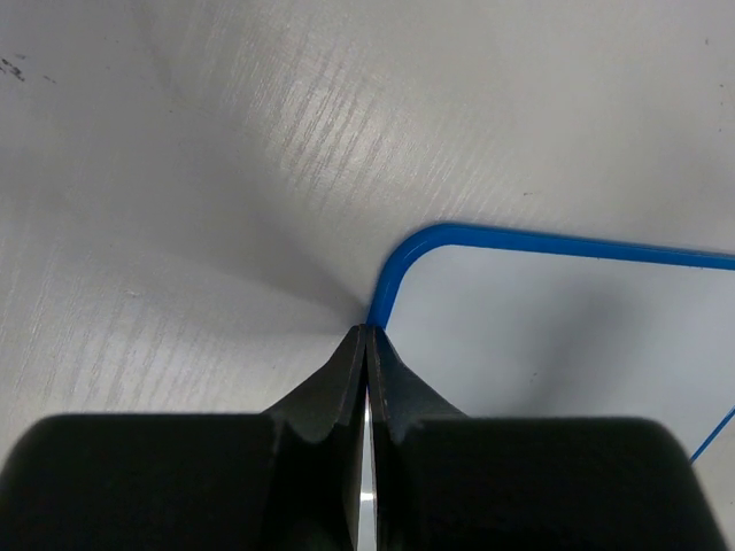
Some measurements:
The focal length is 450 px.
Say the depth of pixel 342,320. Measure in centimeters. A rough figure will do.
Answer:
15 centimeters
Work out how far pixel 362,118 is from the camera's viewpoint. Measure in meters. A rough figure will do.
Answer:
0.12 meters
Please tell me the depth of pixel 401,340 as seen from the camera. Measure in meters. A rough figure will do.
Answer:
0.16 meters
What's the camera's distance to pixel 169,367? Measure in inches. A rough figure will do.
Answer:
5 inches
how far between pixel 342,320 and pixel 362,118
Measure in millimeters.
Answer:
64 millimeters
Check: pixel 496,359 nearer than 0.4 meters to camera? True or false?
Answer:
True
